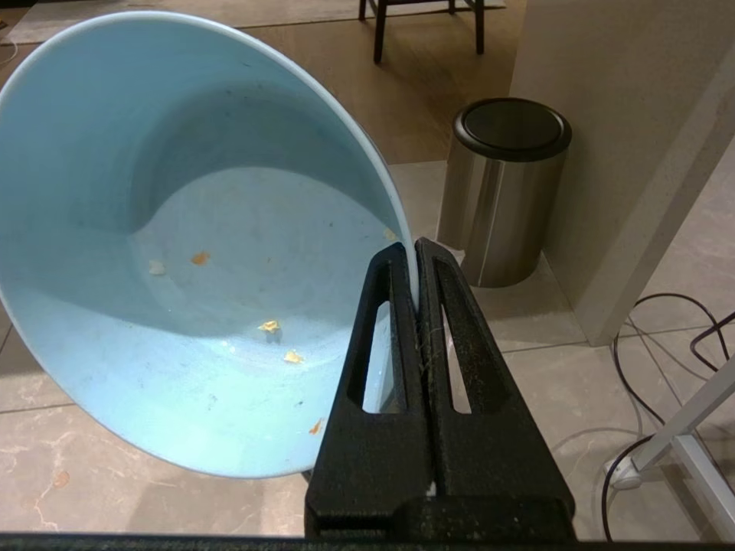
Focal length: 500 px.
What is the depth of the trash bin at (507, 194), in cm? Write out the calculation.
True span ≈ 19.5 cm
Opposite edges: (446, 178), (551, 206)
Span in the image = √((551 - 446)² + (206 - 178)²) = 109 px
Distance from the camera = focal length × true span / span in the image = 500 × 19.5 / 109 = 89.4 cm
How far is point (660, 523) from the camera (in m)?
0.711
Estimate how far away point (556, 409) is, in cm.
83.4
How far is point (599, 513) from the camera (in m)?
0.722
